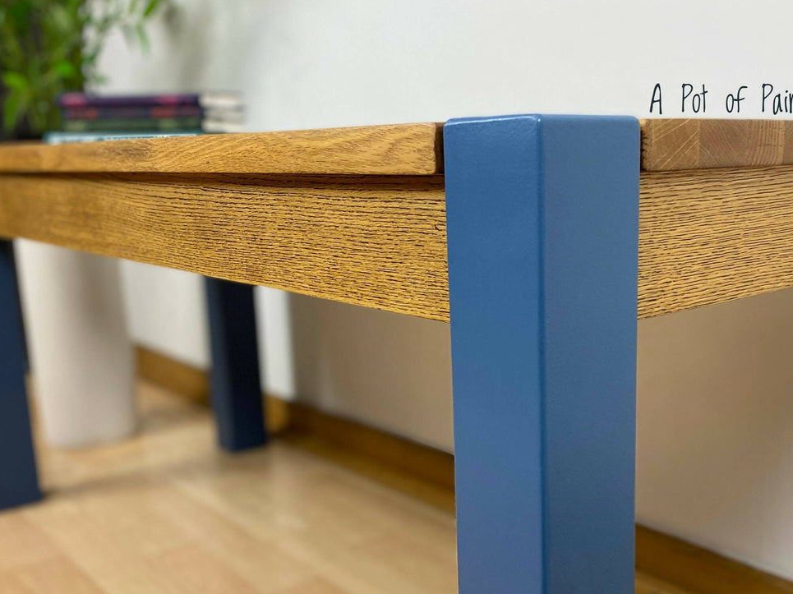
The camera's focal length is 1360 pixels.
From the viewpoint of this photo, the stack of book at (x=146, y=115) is 1.61 m away.
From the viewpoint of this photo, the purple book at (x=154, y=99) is 1.60 m away.
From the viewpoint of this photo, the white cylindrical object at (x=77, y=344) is 1.90 m away.
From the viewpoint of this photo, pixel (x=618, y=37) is 1.37 m away.
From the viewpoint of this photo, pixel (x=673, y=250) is 0.98 m away.
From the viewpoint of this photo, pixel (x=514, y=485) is 0.93 m away.
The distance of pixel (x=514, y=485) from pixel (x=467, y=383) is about 0.08 m.
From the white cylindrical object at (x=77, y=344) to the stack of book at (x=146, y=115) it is 0.43 m.
